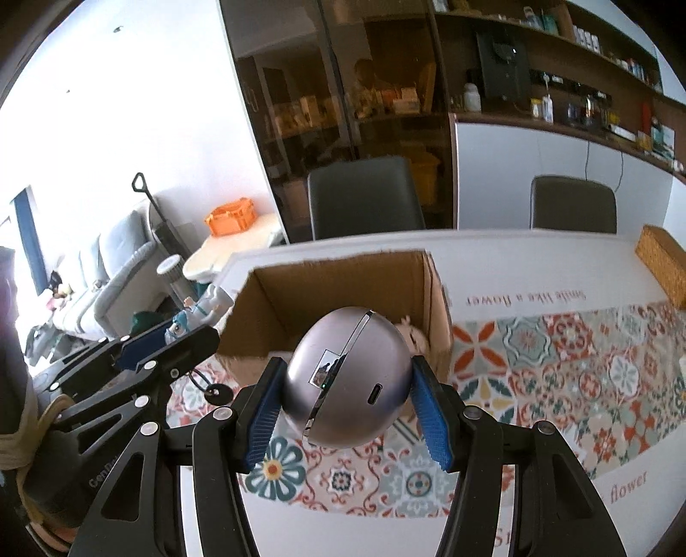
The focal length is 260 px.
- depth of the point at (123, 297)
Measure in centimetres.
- 135.3 centimetres
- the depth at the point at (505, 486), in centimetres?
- 20.3 centimetres
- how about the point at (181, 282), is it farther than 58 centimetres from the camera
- yes
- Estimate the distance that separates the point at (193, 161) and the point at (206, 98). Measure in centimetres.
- 45.1 centimetres
